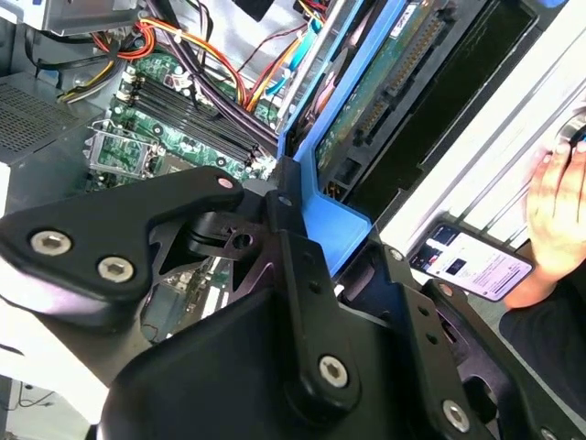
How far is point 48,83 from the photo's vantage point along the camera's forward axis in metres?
0.375

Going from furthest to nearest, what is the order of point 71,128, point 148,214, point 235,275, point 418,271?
point 418,271
point 71,128
point 235,275
point 148,214

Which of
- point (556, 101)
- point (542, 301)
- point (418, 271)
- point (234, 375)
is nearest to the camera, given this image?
point (234, 375)

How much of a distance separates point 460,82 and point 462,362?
3.40 inches

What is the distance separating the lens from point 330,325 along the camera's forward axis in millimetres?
73

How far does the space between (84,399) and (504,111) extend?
17.35 inches

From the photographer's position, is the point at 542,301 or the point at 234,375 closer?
the point at 234,375

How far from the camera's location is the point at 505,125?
1.288 ft

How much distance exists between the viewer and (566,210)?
0.387m

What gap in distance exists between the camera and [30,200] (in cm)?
31.6

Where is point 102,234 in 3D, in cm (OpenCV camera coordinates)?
(-3.8, 0.3, 7.2)

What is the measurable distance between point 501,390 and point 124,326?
3.49 inches

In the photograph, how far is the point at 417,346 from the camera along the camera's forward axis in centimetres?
7.9

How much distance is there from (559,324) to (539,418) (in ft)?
1.825

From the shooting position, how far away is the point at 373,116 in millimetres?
125

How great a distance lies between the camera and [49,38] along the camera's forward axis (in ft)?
1.157

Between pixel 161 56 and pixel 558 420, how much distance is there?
0.387 meters

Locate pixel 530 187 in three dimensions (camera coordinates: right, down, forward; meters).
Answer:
(0.280, -0.036, 0.422)

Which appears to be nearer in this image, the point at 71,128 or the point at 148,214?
the point at 148,214

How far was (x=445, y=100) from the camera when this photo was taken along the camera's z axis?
4.72 inches

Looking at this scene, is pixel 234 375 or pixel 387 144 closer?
pixel 234 375

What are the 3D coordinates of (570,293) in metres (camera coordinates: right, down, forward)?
(0.396, 0.108, 0.509)
